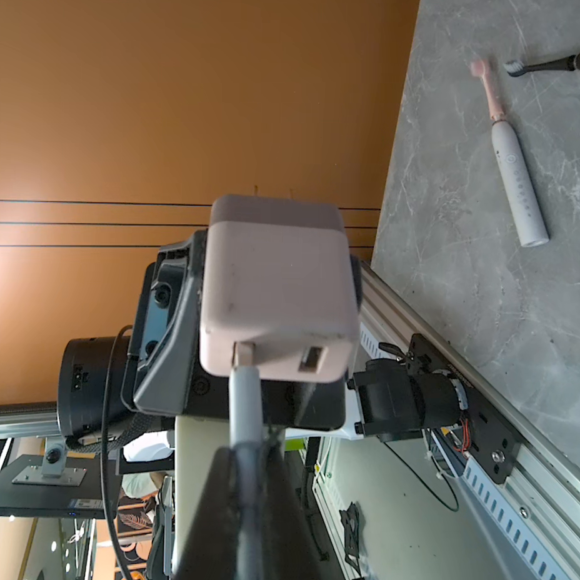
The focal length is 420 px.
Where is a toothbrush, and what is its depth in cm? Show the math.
Position in the image: (517, 182)
Opposite edges: (478, 60), (536, 246)
Size in the image = sqrt((536 - 478)**2 + (246 - 60)**2) = 195 px
True size ~ 22.0 cm
Depth = focal length * true size / size in the image = 420 * 22.0 / 195 = 47.4 cm
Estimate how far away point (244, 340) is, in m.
0.10
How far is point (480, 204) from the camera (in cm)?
52.3
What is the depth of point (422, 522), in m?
0.63
